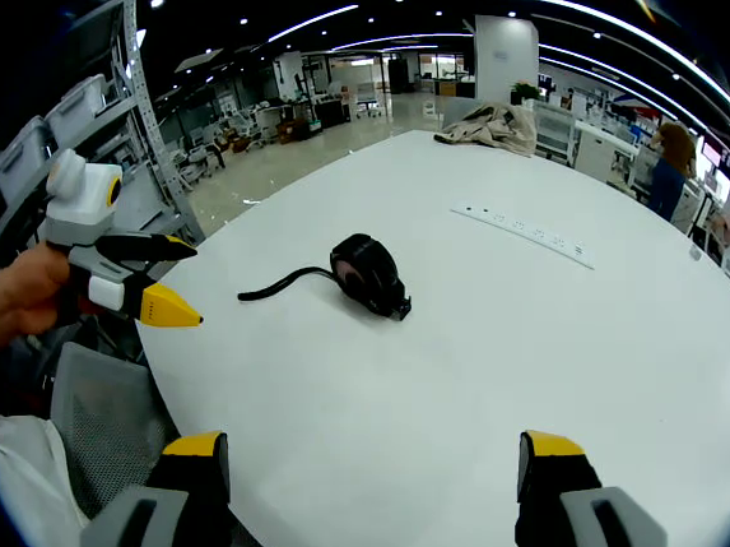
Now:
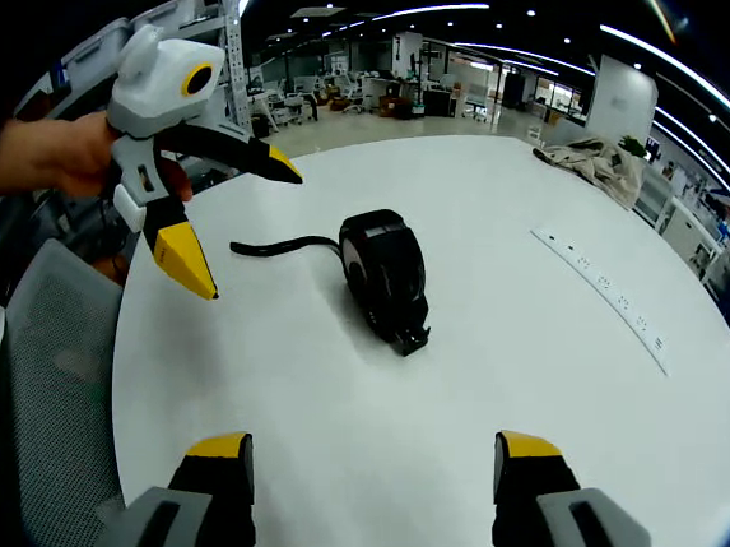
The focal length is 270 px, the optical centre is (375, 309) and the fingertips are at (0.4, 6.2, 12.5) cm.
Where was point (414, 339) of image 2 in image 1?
[403, 307]
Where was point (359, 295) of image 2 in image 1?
[358, 295]
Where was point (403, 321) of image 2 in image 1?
[393, 300]
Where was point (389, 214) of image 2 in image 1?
[361, 236]
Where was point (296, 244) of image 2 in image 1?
[290, 278]
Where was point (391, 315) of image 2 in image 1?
[385, 298]
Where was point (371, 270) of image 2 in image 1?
[365, 275]
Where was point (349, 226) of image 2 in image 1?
[338, 252]
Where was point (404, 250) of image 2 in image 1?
[380, 255]
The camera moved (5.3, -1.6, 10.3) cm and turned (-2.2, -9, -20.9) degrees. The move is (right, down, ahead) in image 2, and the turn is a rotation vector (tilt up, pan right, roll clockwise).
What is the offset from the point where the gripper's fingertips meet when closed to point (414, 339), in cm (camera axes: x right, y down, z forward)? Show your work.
In image 1: (403, 307)
Lens distortion: small
Corrected for the turn = (403, 307) rotated by (2.2, 9, 20.9) degrees = (447, 315)
Parallax in x = 447 - 414 = 33 px
Pixels from centre = 447 - 375 = 72 px
Depth = (focal length · move right - pixels from centre · move ahead) / parallax = (270 · 5.3 - 72 · 10.3) / 33 = (1431 - 741.6) / 33 = 689.4 / 33 = 20.9 cm
Right of the camera = (x - centre x) · depth / focal length = (414 - 375) · 20.9 / 270 = 3.0 cm
Down from the camera = (y - centre y) · depth / focal length = (339 - 309) · 20.9 / 270 = 2.3 cm
From the fingertips = (right, down, depth) - fingertips = (3.0, 2.3, 20.9) - (0.4, 6.2, 12.5) = (2.6, -3.9, 8.4) cm
Between the fingers? no
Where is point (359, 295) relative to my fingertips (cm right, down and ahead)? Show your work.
In image 1: (358, 295)
Lens distortion: small
Corrected for the turn = (358, 295) rotated by (2.2, 9, 20.9) degrees = (408, 287)
Parallax in x = 408 - 359 = 49 px
Pixels from centre = 408 - 375 = 33 px
Depth = (focal length · move right - pixels from centre · move ahead) / parallax = (270 · 5.3 - 33 · 10.3) / 49 = (1431 - 339.9) / 49 = 1091.1 / 49 = 22.3 cm
Right of the camera = (x - centre x) · depth / focal length = (359 - 375) · 22.3 / 270 = -1.3 cm
Down from the camera = (y - centre y) · depth / focal length = (295 - 309) · 22.3 / 270 = -1.2 cm
From the fingertips = (right, down, depth) - fingertips = (-1.3, -1.2, 22.3) - (0.4, 6.2, 12.5) = (-1.7, -7.4, 9.8) cm
Between the fingers? no
